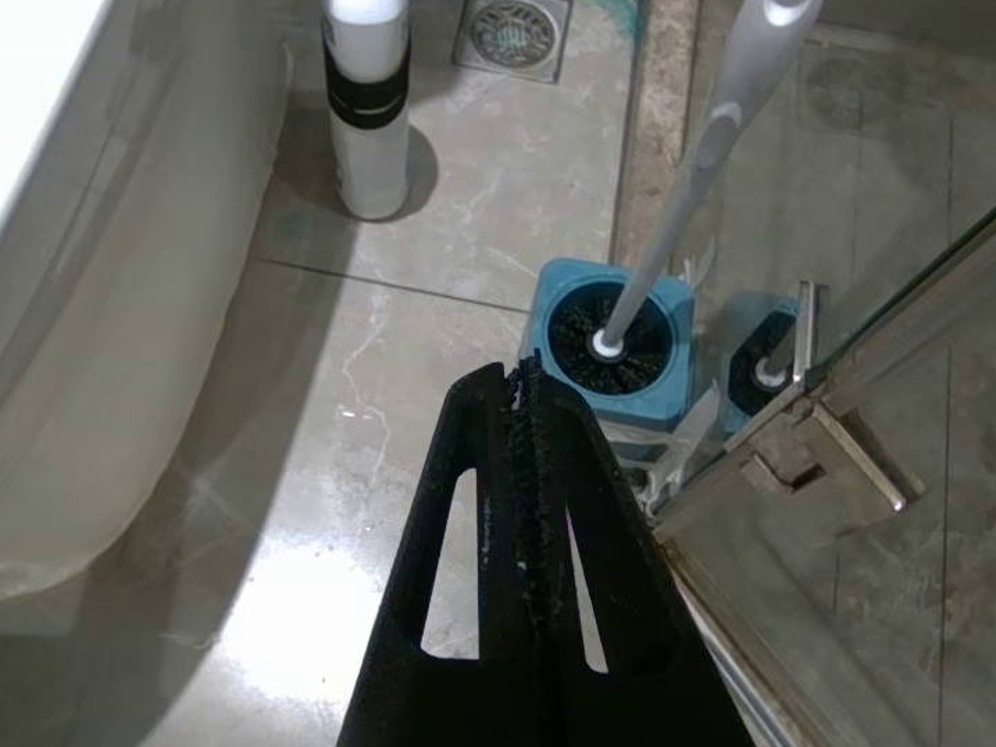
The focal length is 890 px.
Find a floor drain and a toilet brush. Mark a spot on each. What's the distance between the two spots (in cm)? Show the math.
Floor drain: pixel (516, 20), depth ~ 79.4 cm
Toilet brush: pixel (609, 332), depth ~ 53.2 cm
Offset in the image plane ~ 31.2 cm
Depth offset = 79.4 - 53.2 = 26.2 cm
Distance = sqrt(offset in the image plane**2 + depth offset**2) = sqrt(31.2**2 + 26.2**2) = 40.7 cm
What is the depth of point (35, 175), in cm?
31.1
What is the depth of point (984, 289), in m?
0.27
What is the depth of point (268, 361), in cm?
68.9
